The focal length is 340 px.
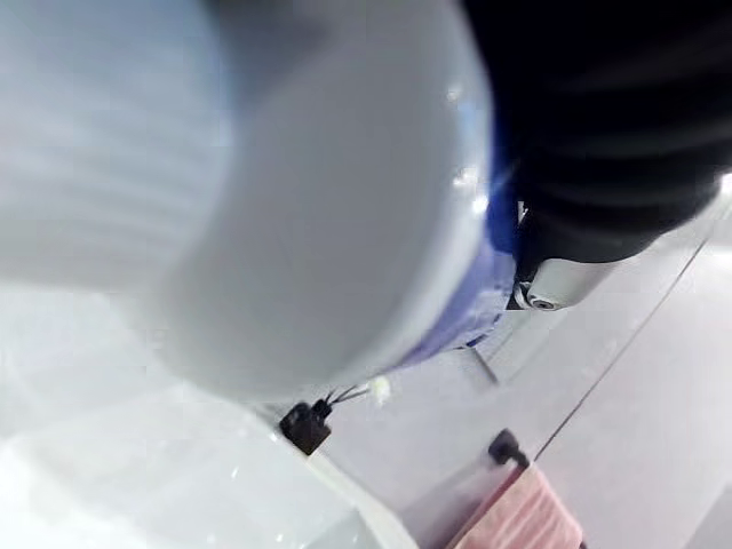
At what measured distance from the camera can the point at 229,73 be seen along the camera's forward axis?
0.06 m

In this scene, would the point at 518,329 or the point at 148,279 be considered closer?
the point at 148,279

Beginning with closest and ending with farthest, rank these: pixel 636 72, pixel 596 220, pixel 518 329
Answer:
pixel 636 72
pixel 596 220
pixel 518 329

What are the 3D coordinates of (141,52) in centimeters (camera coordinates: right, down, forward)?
(-3.8, -3.9, 5.7)

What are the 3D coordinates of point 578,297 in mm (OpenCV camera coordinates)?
(68, 4, 115)

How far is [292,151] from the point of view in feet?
0.18

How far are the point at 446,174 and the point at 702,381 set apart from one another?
1199 millimetres

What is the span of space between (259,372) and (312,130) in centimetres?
5.1

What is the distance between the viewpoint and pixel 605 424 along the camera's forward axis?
2.505ft

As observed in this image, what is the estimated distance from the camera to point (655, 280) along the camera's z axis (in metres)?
0.81

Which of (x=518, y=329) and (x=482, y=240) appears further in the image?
(x=518, y=329)

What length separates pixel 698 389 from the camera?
0.87 metres

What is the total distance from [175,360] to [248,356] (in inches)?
0.80

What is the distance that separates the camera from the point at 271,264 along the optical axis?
0.06m

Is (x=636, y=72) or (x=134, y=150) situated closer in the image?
(x=636, y=72)

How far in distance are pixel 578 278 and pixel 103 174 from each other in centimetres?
12.0

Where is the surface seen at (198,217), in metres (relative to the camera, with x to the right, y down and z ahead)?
(-0.033, -0.013, 0.066)

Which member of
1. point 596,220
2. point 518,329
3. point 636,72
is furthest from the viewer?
point 518,329

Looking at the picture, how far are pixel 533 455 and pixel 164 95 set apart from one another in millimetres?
810

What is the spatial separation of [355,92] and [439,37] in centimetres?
1.3

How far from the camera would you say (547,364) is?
690 mm

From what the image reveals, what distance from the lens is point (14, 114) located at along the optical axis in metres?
0.07

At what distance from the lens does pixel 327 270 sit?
2.57 inches
